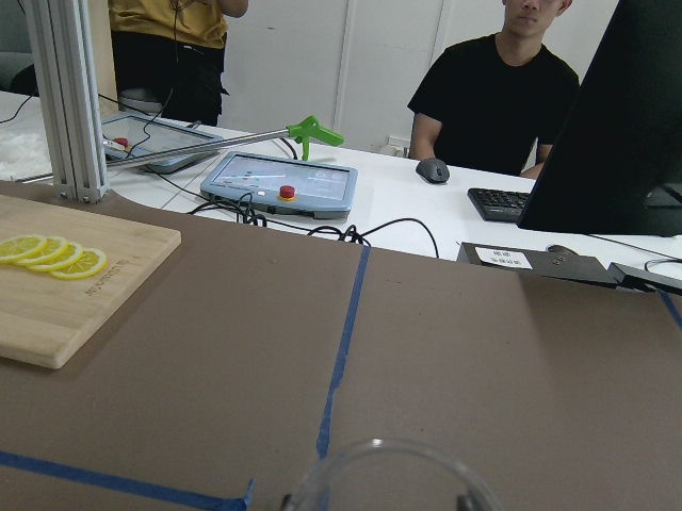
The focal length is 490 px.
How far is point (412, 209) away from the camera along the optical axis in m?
1.047

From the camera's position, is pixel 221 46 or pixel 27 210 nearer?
pixel 27 210

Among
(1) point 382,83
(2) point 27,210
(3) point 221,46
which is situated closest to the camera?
(2) point 27,210

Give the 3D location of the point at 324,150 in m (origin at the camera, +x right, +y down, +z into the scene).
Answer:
(-0.046, -0.270, 1.287)

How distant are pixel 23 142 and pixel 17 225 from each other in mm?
521

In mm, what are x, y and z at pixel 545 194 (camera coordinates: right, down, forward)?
(278, -82, 676)

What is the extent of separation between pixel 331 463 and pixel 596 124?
1.697 feet

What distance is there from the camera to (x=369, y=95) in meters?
2.451

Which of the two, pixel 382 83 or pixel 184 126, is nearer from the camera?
pixel 184 126

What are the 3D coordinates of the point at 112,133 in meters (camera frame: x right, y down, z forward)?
(-0.528, -0.277, 1.132)

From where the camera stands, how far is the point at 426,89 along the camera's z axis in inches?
62.47

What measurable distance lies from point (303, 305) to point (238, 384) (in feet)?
0.447

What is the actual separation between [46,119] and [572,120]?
0.660 m

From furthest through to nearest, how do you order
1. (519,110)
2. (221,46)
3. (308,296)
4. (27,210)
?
(221,46), (519,110), (27,210), (308,296)

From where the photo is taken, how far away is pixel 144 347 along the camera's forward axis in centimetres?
46.5

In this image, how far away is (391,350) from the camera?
1.653 feet

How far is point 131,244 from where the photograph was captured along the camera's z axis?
579mm

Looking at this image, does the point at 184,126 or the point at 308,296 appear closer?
the point at 308,296

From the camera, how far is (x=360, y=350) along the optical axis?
1.634 ft

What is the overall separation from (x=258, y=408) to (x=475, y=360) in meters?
0.227

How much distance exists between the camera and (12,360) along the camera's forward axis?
0.430m

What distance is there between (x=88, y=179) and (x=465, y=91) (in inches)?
47.41

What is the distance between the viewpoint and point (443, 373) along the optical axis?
48.6cm
